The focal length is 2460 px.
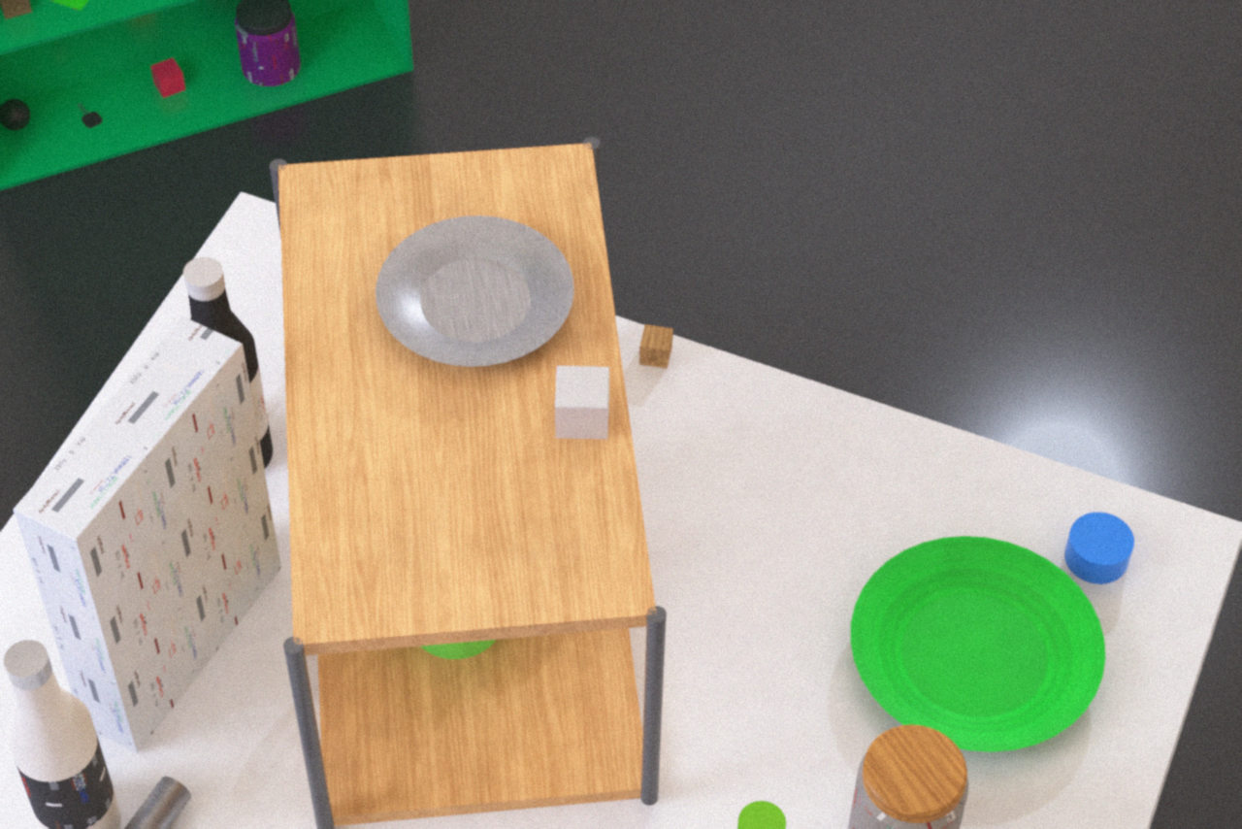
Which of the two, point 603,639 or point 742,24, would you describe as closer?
point 603,639

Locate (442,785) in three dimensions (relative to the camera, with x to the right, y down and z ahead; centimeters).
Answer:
(-13.4, 28.0, 185.9)

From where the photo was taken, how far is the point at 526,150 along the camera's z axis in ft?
6.34

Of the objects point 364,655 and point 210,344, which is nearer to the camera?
point 210,344

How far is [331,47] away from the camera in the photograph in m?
3.44

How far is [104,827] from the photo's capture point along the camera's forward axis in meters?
1.82

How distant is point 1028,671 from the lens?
193.8 centimetres

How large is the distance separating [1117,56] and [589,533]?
1.98m

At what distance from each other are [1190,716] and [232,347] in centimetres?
144.2

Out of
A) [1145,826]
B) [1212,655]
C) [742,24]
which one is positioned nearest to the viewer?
[1145,826]

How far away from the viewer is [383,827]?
185.3 cm

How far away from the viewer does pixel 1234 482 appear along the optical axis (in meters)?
3.00

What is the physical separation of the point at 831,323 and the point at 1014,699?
1.27 meters

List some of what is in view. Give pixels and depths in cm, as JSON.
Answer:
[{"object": "plate", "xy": [978, 643], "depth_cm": 195.4}]

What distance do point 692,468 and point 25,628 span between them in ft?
1.83

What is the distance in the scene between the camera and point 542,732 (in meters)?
1.89

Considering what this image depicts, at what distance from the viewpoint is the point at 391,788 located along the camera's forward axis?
185.7 cm

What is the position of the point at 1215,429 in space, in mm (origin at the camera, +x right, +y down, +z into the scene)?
(737, 19, 3053)
